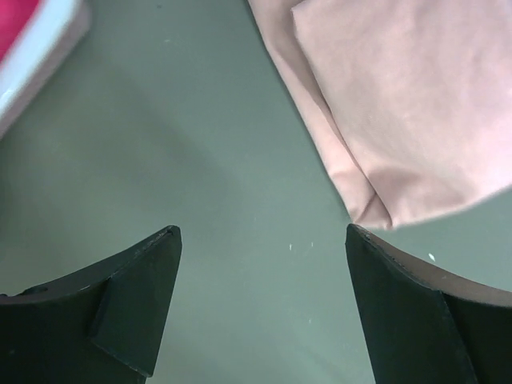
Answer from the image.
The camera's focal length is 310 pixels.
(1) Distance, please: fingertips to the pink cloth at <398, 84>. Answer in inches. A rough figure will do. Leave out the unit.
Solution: 6
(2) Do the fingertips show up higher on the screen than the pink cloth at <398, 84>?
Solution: no
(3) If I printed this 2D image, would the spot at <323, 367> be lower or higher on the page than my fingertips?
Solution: lower
